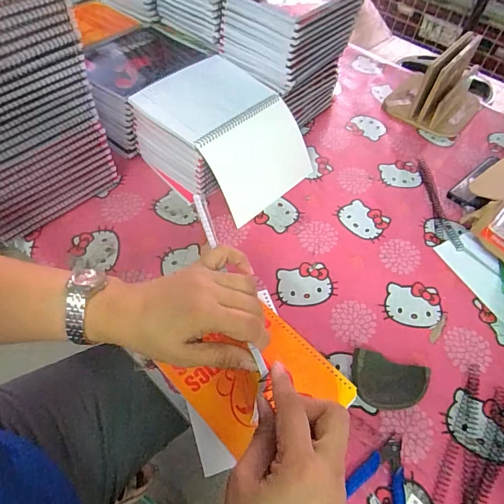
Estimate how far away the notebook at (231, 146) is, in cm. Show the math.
Opposite edges: (167, 76), (268, 207)
Physical size ≈ 27.0 cm
Apparent size = √((268 - 167)² + (207 - 76)²) = 165 px
Focal length ≈ 390 px
Depth = focal length × physical size / apparent size = 390 × 27.0 / 165 = 63.8 cm
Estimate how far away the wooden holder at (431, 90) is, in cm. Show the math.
Opposite edges: (389, 114), (481, 36)
Physical size ≈ 24.9 cm
Apparent size = √((481 - 389)² + (114 - 36)²) = 121 px
Depth = focal length × physical size / apparent size = 390 × 24.9 / 121 = 80.3 cm
